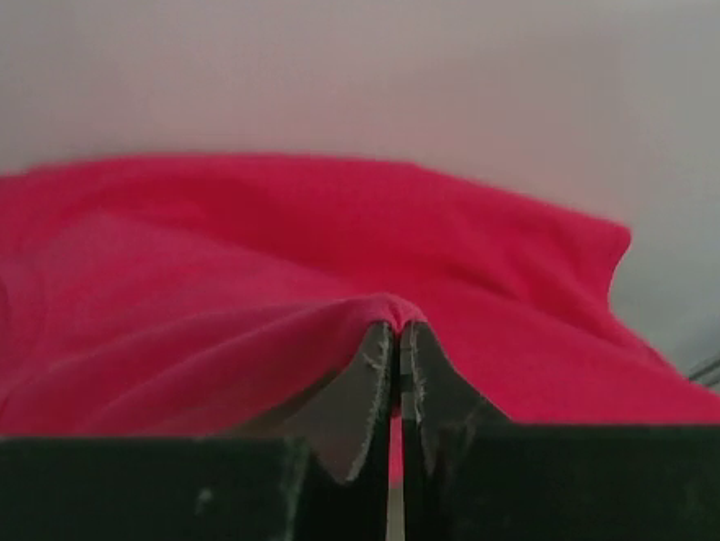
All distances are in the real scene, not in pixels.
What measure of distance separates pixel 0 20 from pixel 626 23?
0.40 metres

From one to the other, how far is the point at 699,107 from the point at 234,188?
0.38m

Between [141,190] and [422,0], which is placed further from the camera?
[141,190]

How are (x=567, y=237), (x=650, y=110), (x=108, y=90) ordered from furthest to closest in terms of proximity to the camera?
(x=567, y=237), (x=650, y=110), (x=108, y=90)

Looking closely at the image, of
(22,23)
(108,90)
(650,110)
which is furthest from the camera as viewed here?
(650,110)

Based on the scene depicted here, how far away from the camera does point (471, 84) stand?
1.511ft

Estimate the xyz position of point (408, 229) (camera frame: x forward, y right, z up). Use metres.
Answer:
(0.505, 0.039, 0.032)

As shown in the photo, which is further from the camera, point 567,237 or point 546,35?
point 567,237

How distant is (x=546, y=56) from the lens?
44.5 centimetres

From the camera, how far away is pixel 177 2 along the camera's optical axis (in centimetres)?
39.9

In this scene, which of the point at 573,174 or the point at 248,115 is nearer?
the point at 248,115

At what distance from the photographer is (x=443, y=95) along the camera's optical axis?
0.47 metres

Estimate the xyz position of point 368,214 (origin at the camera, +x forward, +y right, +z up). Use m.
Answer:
(0.506, 0.007, 0.044)

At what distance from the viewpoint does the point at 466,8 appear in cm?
41.2

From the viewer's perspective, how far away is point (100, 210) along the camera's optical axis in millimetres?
496

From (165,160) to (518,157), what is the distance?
279 millimetres

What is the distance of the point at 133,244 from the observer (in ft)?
1.52

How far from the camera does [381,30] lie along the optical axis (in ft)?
1.39

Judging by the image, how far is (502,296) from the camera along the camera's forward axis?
49.4cm

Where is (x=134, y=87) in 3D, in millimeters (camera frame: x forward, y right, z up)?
(446, -152, 124)

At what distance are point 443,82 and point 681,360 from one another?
24.32 inches

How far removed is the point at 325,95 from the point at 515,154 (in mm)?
166

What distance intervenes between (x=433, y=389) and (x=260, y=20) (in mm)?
366
